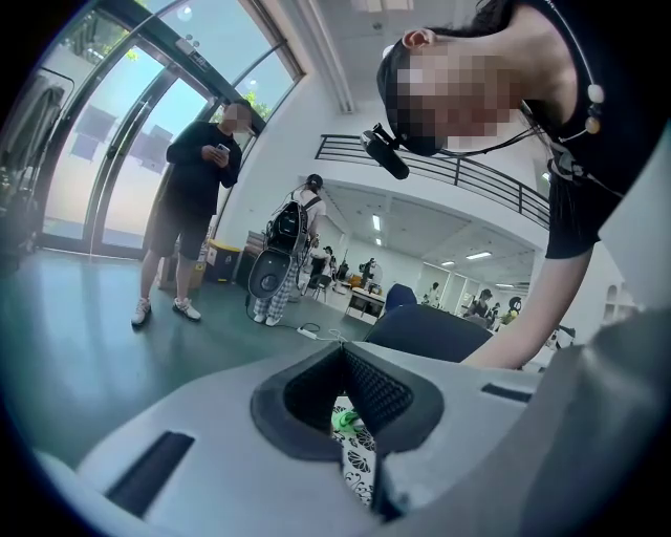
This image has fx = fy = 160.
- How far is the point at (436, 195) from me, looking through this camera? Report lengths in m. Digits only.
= 2.29
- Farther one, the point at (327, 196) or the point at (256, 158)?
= point at (327, 196)
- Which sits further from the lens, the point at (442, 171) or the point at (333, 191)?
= point at (333, 191)
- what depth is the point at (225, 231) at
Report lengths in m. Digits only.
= 2.13
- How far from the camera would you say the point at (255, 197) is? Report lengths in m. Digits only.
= 2.38
